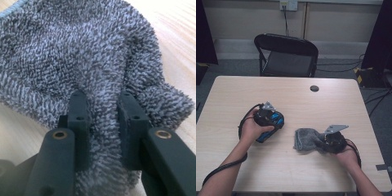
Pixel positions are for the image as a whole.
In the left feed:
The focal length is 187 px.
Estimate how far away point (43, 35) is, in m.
0.116
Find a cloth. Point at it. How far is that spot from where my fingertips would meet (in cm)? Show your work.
Where the fingertips would meet: at (98, 105), depth ≈ 11.2 cm
Cloth: at (65, 56), depth ≈ 10.9 cm
Forward = object depth - fingertip depth = 10.9 - 11.2 = -0.3 cm
Right of the fingertips ≈ -1.9 cm
Down from the fingertips ≈ -2.9 cm
Total distance = √(forward² + right² + down²) = √((-0.3)² + (-1.9)² + (-2.9)²) = 3.5 cm
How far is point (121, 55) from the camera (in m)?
0.096
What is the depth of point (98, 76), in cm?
9.4
